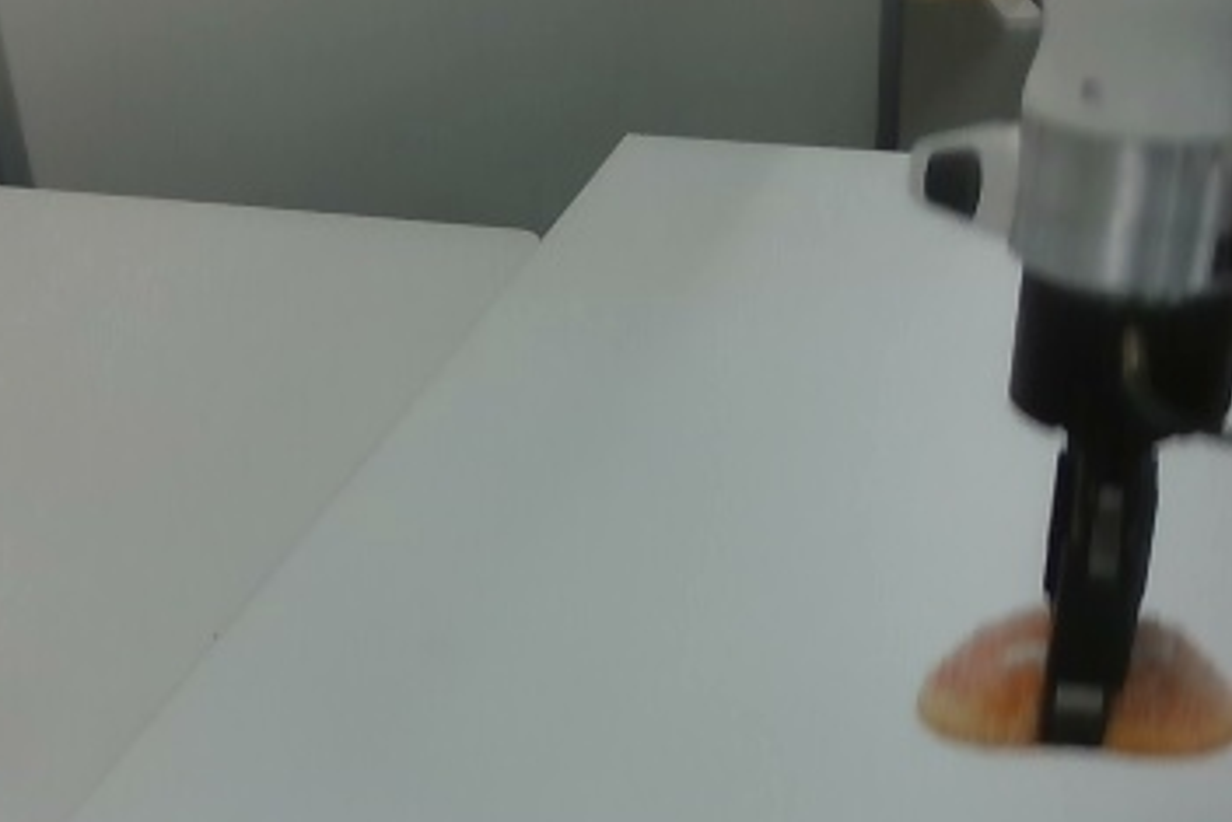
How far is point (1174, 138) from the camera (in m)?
0.655
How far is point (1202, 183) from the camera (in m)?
0.661
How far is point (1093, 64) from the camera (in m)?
0.660
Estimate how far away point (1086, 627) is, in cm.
73.0
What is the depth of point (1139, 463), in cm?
71.9
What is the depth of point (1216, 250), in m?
0.674
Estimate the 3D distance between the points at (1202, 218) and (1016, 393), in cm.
9.3
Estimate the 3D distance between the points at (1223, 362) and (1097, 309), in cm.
4.6
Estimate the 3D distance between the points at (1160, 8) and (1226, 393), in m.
0.140
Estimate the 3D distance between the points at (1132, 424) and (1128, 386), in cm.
1.4
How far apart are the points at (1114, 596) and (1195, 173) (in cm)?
13.9
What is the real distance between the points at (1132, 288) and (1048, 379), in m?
0.048
